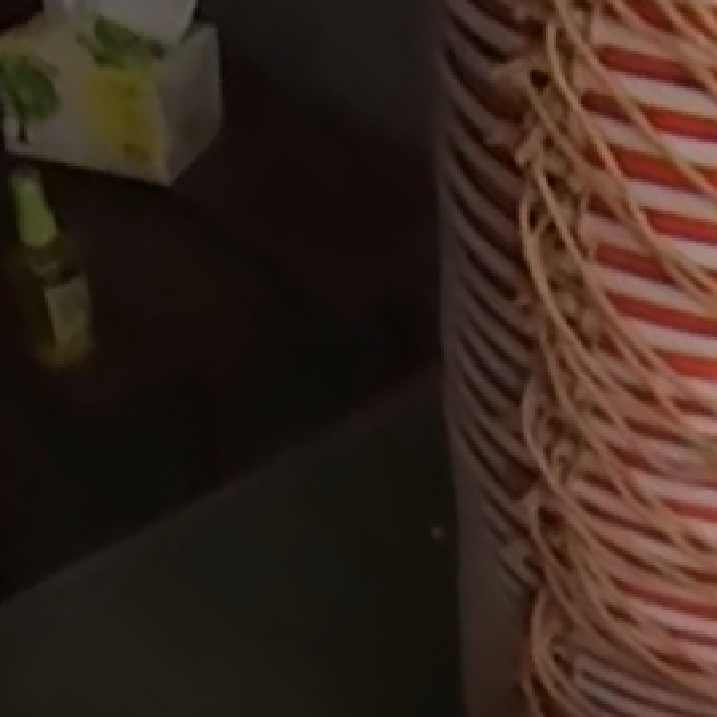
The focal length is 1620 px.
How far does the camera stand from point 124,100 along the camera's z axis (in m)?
1.109

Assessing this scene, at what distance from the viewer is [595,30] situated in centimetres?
29.2

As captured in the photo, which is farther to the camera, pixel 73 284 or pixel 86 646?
pixel 73 284

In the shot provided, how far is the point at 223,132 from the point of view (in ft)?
3.930

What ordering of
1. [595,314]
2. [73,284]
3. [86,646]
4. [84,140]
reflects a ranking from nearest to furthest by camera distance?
[595,314] → [86,646] → [73,284] → [84,140]

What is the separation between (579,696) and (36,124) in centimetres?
84.6

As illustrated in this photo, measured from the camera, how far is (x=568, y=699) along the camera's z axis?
389 millimetres

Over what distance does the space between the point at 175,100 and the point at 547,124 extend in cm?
85.4

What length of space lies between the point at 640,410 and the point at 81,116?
853mm

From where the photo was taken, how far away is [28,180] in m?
0.947

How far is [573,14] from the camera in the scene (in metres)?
0.290

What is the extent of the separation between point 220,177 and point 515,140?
3.114 feet

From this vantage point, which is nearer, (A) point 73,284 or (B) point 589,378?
(B) point 589,378

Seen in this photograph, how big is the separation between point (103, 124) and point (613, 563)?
82.8 centimetres

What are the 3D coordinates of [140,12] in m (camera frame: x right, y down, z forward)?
(-0.149, -0.236, 1.129)

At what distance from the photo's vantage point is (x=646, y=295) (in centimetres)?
31.4

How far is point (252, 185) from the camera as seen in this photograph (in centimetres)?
126.5

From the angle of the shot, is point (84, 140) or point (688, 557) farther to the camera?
point (84, 140)

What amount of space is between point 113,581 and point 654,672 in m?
0.227

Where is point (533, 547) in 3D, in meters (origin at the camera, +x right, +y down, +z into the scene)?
(0.040, 0.043, 0.367)

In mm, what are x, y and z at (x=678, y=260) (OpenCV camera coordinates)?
(60, -18, 303)

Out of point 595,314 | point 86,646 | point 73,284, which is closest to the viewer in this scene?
point 595,314

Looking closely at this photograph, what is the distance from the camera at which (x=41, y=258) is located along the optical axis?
959mm
